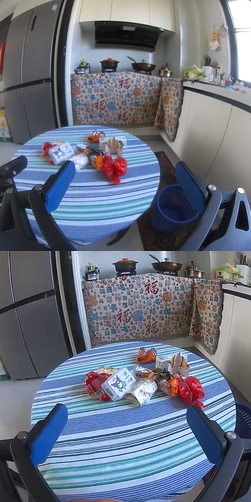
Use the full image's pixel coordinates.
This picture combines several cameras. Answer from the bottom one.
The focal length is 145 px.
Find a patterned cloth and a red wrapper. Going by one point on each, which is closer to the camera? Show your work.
Patterned cloth: pixel (148, 310), depth ≈ 112.2 cm
Red wrapper: pixel (94, 383), depth ≈ 39.5 cm
Compare the depths: 39.5 < 112.2
Closer: red wrapper
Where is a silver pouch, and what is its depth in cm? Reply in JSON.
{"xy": [143, 390], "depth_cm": 37.0}
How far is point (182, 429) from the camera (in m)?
0.288
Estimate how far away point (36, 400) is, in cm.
38.7
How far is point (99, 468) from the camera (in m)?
0.220
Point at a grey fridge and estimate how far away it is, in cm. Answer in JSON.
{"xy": [19, 298], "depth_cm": 85.3}
